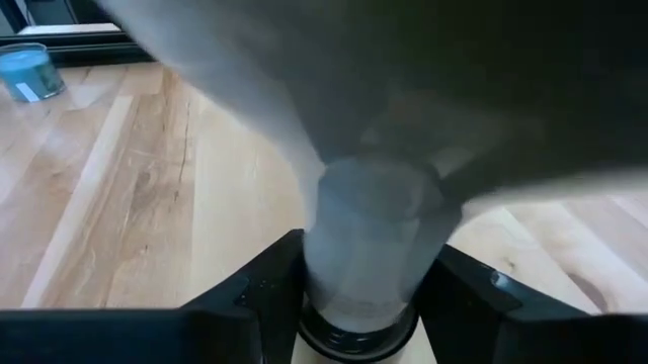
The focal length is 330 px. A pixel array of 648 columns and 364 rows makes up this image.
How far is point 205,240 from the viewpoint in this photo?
213 millimetres

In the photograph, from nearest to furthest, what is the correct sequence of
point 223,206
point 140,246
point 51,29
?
point 140,246 → point 223,206 → point 51,29

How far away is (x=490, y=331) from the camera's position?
0.06 meters

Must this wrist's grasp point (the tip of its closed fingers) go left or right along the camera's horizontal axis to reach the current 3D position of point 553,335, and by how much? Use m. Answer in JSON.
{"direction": "right", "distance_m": 0.022}

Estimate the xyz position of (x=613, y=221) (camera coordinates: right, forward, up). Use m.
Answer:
(0.208, 0.235, -0.028)

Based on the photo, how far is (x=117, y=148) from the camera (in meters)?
0.28

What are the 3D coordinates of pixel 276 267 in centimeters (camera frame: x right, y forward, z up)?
(-1.1, 7.6, -1.9)

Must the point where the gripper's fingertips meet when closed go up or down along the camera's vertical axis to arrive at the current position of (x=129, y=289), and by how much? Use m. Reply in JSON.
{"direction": "down", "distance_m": 0.041}

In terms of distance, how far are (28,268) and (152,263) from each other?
0.07m

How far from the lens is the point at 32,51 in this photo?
0.34m

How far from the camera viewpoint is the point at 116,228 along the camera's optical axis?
21.8 centimetres

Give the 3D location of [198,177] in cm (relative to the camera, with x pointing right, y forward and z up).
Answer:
(-10.0, 25.8, 0.5)

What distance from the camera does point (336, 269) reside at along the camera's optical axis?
0.08 m

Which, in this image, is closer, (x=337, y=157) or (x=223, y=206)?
(x=337, y=157)

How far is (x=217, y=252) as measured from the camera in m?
0.21

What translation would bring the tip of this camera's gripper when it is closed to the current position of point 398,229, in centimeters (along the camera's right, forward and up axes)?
(0.5, -3.8, 0.9)

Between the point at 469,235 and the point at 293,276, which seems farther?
the point at 469,235

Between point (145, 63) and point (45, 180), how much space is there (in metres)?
0.23

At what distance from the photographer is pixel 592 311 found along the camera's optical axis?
0.18m

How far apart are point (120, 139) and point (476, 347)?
322 millimetres

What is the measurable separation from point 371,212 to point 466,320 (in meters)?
0.03

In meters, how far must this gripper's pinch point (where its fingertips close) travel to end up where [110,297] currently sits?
0.15

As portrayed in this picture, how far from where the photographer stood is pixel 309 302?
98 millimetres

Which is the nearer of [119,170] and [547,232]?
[547,232]

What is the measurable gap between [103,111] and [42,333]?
36.4 centimetres

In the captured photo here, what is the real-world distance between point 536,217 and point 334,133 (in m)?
0.23

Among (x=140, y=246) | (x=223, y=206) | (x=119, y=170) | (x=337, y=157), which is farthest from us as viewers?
(x=119, y=170)
